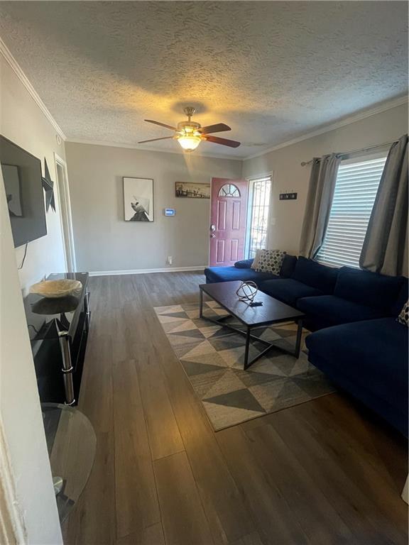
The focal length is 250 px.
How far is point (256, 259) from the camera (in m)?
4.309
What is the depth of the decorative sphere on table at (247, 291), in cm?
295.7
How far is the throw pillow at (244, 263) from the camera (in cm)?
446.3
